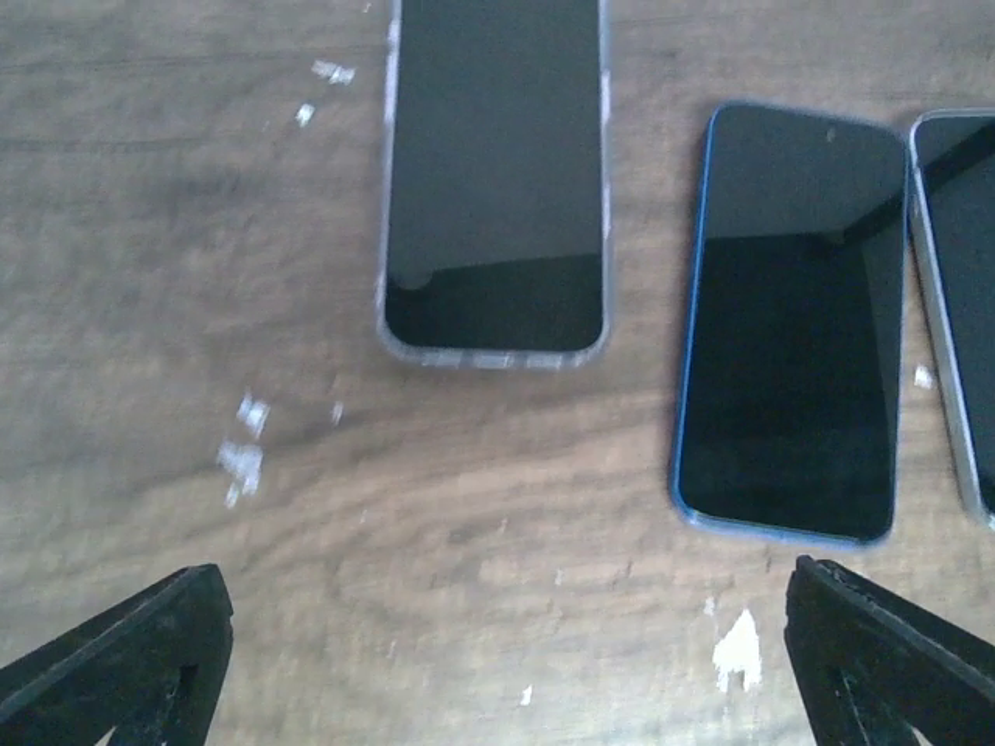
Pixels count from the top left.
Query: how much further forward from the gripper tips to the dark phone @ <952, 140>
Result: Still 15.8 centimetres.
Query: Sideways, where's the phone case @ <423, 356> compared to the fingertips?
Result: About 2.7 centimetres to the left.
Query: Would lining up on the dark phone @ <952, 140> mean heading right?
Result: Yes
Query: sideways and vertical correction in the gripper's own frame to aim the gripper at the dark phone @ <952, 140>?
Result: Shift 15.9 centimetres to the right and 5.8 centimetres up.
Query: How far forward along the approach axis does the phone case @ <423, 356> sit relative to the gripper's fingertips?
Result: 11.0 centimetres more.
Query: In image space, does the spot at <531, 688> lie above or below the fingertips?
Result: The spot at <531, 688> appears below the fingertips in the image.
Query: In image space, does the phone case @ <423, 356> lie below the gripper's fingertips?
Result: No.
